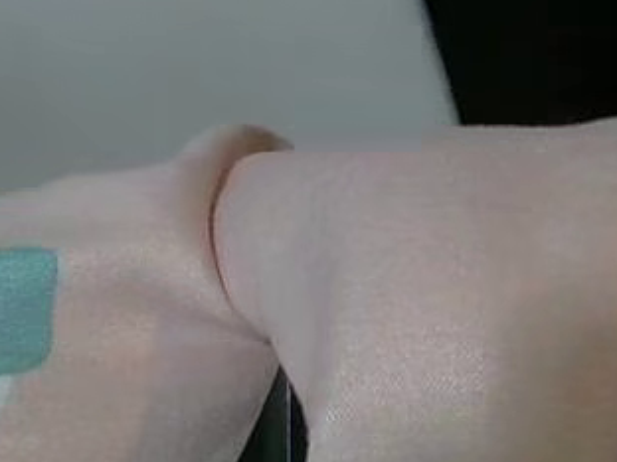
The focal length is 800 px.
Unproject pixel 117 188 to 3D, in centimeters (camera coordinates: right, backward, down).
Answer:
(-3.0, -12.8, -0.7)

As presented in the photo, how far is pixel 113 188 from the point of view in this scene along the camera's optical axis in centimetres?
12.8

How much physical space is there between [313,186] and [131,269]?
30 mm

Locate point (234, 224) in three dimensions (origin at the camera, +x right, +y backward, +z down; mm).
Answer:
(-10, -112, -1)

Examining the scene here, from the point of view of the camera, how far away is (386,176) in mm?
87

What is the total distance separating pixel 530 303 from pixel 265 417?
0.026 meters

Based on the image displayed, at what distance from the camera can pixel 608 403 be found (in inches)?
2.64

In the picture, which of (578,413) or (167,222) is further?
(167,222)

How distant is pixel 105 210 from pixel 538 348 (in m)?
0.077

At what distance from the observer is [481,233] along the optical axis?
0.073 m

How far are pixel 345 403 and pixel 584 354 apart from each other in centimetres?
2.0

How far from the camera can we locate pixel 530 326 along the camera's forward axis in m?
0.067

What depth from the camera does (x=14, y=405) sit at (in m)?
0.096

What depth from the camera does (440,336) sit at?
0.067 metres

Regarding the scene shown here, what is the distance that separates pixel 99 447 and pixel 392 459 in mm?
44

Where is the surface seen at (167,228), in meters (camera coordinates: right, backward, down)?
(-0.020, -0.115, 0.000)

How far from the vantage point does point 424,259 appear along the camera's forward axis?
0.238ft

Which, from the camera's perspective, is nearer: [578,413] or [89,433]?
[578,413]

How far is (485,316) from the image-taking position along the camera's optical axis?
0.221 feet

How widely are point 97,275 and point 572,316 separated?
6.7 cm
